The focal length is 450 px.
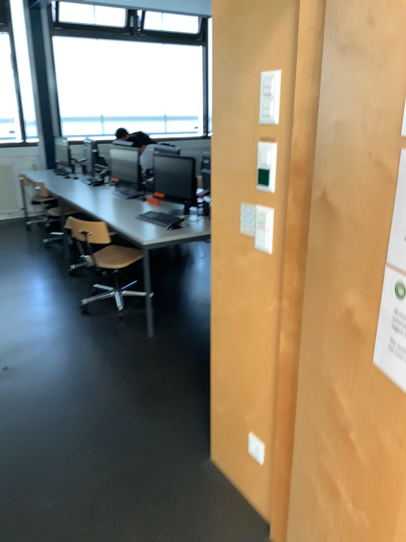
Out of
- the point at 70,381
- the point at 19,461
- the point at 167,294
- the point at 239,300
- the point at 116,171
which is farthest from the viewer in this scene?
the point at 116,171

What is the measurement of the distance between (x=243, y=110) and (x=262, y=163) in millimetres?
185

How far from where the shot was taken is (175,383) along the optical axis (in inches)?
108

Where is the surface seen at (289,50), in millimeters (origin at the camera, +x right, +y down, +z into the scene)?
(233, -570, 1207)

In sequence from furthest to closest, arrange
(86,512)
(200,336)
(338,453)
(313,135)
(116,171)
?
(116,171) > (200,336) > (86,512) > (313,135) > (338,453)

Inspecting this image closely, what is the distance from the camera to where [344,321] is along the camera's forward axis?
1.03m

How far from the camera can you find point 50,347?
3162 millimetres

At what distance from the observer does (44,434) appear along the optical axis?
2303mm

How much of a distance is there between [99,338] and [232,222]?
2.02 meters

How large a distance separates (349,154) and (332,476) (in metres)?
0.75

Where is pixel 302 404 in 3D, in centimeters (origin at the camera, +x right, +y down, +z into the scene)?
(27, 38, 124)

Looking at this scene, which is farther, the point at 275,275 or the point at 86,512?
the point at 86,512

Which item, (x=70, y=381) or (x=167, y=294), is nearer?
(x=70, y=381)

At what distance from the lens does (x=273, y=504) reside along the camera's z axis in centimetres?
157

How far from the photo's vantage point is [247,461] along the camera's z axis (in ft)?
5.66

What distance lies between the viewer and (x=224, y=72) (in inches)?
57.8

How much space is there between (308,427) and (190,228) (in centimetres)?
229

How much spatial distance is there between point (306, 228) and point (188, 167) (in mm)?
2547

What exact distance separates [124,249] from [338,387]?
278 cm

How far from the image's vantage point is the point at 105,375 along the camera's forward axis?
111 inches

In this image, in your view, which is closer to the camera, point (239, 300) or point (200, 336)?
point (239, 300)

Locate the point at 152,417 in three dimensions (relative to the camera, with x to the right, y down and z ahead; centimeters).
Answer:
(-27, 82, 243)

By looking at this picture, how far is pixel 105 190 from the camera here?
15.8 feet
